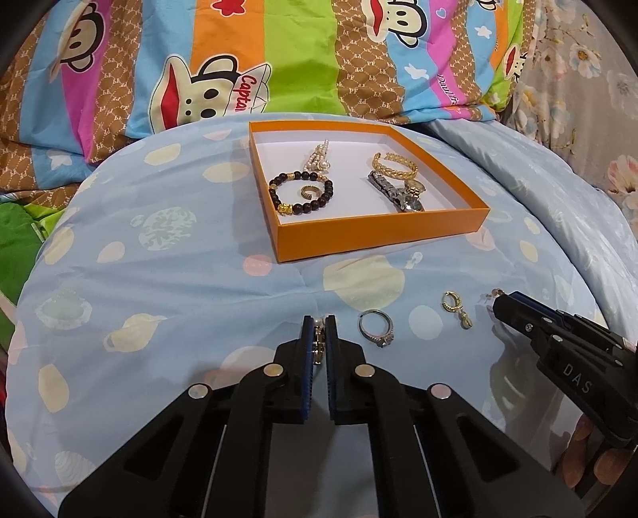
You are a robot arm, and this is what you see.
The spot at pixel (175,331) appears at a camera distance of 11.7 centimetres.
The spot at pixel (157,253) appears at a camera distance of 15.2 centimetres.
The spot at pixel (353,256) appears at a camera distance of 17.0 centimetres.
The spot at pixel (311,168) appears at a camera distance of 24.3 centimetres.
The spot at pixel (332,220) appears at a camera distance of 14.5 centimetres.
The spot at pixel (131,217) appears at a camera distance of 17.0 centimetres.
